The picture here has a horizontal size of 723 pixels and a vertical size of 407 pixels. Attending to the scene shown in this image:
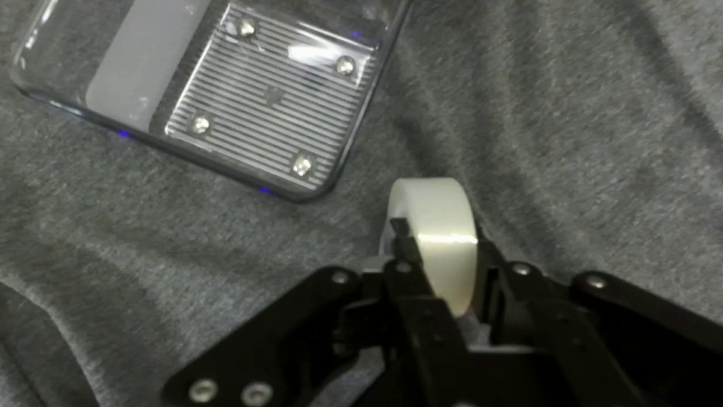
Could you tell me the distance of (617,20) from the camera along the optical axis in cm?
21.1

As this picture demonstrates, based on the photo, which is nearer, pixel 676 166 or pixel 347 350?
pixel 347 350

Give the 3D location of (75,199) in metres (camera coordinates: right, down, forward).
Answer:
(-0.119, -0.002, 0.184)

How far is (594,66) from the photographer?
0.208 meters

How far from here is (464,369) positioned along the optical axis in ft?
0.260

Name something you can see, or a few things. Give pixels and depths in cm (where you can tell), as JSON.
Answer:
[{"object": "clear container", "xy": [269, 94]}, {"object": "sellotape", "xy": [442, 209], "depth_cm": 16.9}]

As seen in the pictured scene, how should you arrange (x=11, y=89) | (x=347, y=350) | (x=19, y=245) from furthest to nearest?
(x=11, y=89)
(x=19, y=245)
(x=347, y=350)

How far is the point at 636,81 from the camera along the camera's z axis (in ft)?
0.680

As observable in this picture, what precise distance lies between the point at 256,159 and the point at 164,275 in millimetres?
61

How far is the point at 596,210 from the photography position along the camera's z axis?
198 mm

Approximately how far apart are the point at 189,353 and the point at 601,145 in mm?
200

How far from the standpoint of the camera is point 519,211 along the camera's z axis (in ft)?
0.643

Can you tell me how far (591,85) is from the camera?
8.12 inches

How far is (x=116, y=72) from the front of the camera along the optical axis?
19.5 centimetres

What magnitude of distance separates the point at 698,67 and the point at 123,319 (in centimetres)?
27.7

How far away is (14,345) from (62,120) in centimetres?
9.4

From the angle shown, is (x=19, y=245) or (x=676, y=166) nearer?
(x=19, y=245)

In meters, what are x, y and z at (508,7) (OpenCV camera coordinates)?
(0.070, -0.093, 0.210)
